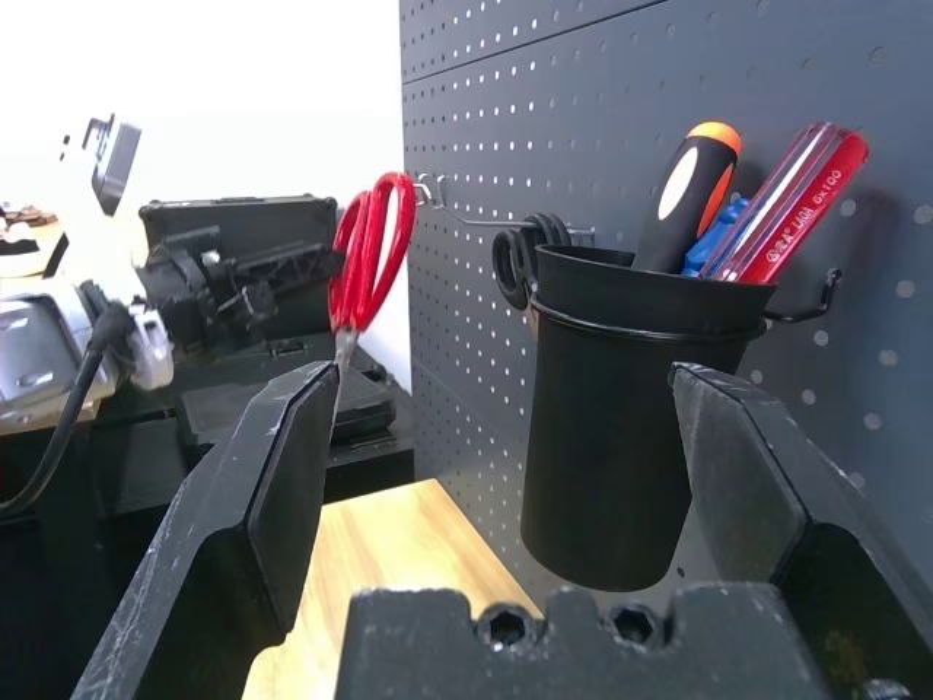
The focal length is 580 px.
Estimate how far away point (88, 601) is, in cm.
61.3
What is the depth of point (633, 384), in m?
0.185
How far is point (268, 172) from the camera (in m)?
1.414
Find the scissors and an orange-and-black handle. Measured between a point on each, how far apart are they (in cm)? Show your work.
Scissors: at (357, 295), depth ≈ 30.3 cm
Orange-and-black handle: at (697, 175), depth ≈ 22.2 cm
Difference in the image plane ≈ 15.0 cm
Depth difference = 30.3 - 22.2 = 8.1 cm
Straight-line distance = √(difference in the image plane² + depth difference²) = √(15.0² + 8.1²) = 17.0 cm
